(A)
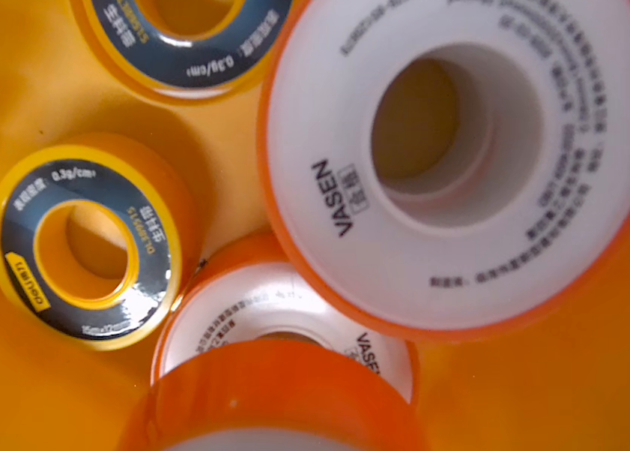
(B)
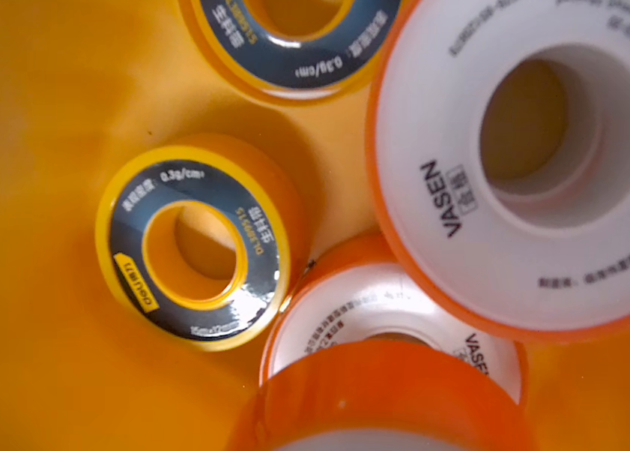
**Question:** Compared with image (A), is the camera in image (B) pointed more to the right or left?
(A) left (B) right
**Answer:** A

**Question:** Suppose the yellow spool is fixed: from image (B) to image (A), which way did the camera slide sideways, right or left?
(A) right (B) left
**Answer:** A

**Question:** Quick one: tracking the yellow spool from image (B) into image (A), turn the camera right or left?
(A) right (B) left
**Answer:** B

